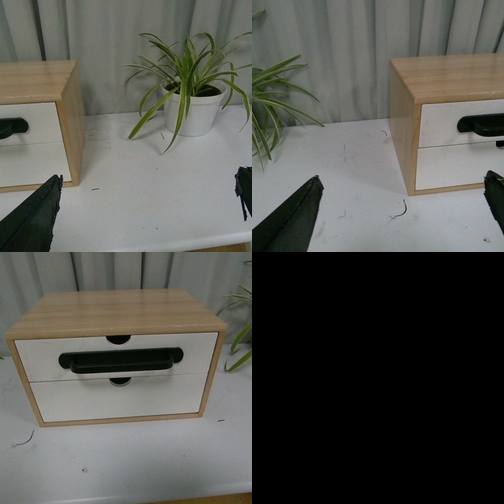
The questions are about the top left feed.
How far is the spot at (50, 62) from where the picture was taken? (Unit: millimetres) 536 mm
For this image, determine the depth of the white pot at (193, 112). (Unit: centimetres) 55.2 cm
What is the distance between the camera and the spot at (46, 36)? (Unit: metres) 0.548 m
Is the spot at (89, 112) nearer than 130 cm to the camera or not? yes
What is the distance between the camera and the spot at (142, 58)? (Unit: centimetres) 63.1 cm
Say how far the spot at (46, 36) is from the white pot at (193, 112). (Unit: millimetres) 436 mm
